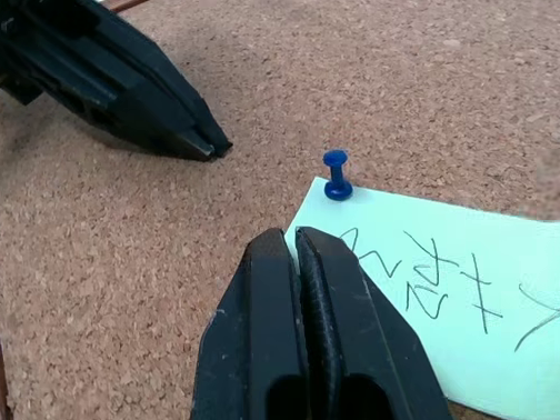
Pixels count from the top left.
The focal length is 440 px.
Is point (168, 373) nearer to the camera than the blue pushpin at pixel (336, 176), or the other way round?
Point (168, 373)

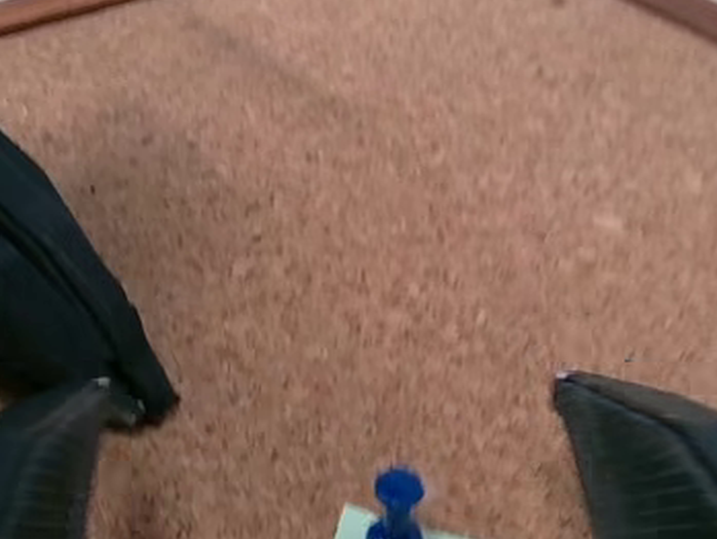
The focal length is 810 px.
Is point (489, 412) nearer to the camera than point (140, 217), or the other way round?
Point (489, 412)

